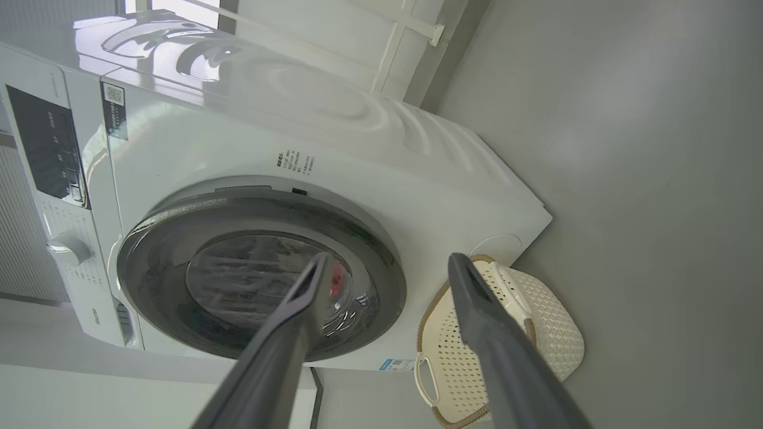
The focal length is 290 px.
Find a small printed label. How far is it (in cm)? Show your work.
Location: (292, 162)
Endpoints: (278, 156), (312, 166)
Apparent size = sqrt((312 - 278)**2 + (166 - 156)**2) = 35 px
Actual size ~ 4.6 cm
Distance from the camera = focal length * actual size / apparent size = 290 * 4.6 / 35 = 38.1 cm
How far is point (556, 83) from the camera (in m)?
0.629
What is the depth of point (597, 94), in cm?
52.7
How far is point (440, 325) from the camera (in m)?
0.653
